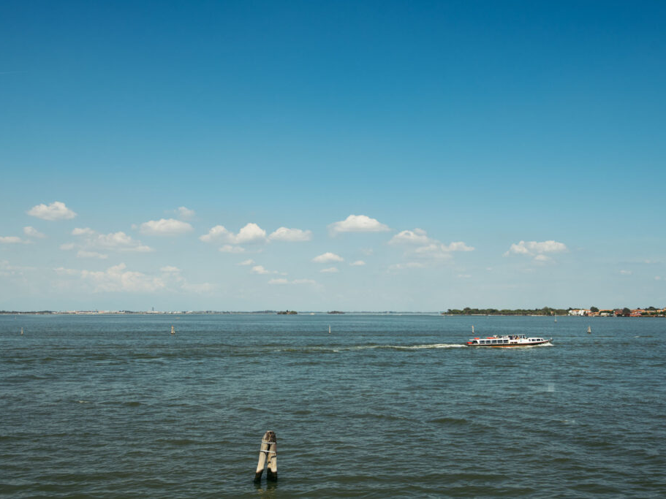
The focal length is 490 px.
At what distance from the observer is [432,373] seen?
57995mm

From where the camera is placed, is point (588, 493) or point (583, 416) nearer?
point (588, 493)

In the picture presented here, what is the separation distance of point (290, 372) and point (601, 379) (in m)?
34.8

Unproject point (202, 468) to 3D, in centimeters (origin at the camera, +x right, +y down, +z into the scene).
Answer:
(-644, 1082, 2427)

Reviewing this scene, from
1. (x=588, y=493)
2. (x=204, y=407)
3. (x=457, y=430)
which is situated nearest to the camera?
(x=588, y=493)

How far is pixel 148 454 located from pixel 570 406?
31042 mm

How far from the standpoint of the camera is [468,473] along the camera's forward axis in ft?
77.3

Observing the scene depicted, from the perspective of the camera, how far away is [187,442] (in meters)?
28.5

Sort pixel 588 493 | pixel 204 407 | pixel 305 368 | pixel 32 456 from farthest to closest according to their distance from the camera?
pixel 305 368
pixel 204 407
pixel 32 456
pixel 588 493

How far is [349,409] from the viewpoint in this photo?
123 ft

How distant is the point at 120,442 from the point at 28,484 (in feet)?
20.9

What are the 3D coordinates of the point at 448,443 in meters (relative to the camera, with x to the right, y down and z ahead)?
(6.66, 11.23, 28.25)

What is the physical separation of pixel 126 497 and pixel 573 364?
209 ft

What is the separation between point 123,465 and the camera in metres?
24.8

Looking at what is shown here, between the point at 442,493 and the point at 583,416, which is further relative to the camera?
the point at 583,416

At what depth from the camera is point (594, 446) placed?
27.7 metres

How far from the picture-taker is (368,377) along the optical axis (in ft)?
180

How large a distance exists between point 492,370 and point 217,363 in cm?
3679

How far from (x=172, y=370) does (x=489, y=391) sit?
37626 mm

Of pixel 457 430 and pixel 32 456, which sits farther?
pixel 457 430

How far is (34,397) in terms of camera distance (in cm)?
4212

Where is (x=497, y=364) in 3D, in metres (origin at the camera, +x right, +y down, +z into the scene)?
(22.96, 16.19, 68.38)

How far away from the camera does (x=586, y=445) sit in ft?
91.3
